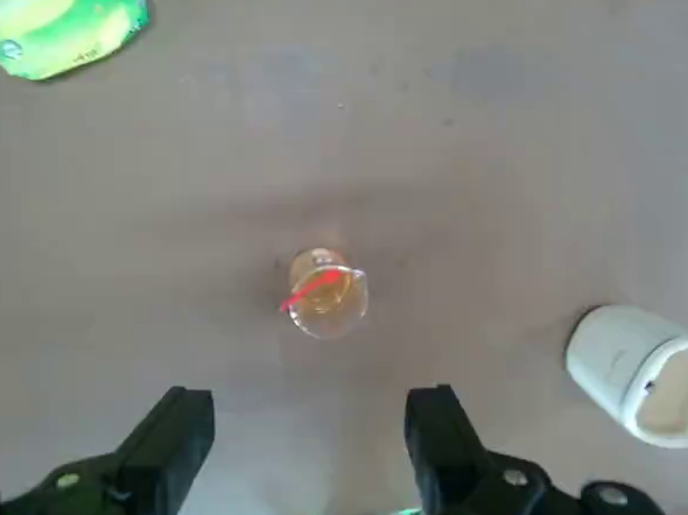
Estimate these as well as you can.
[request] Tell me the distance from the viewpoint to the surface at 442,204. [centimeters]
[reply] 54.0
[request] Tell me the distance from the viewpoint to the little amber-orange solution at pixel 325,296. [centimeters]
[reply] 51.9
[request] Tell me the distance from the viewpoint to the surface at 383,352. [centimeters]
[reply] 58.3
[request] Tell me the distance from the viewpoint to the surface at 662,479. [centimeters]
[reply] 71.6
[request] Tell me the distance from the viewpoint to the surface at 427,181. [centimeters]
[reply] 53.0
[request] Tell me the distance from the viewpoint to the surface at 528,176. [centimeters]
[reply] 54.6
